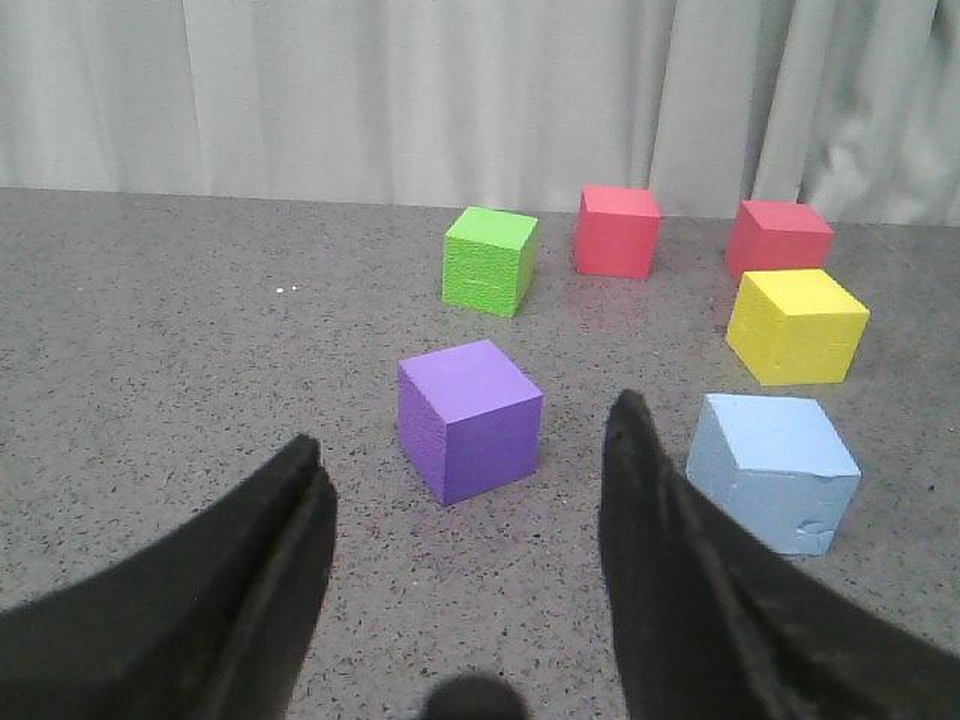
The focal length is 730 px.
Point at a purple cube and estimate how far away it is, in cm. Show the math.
Location: (471, 408)
Endpoints: (452, 348), (491, 486)
Apparent size = √((491 − 452)² + (486 − 348)²) = 143 px
True size ≈ 8.1 cm
Distance = focal length × true size / apparent size = 730 × 8.1 / 143 = 41.3 cm
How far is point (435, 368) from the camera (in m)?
0.410
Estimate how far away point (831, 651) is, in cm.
6.5
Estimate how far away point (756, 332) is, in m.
0.522
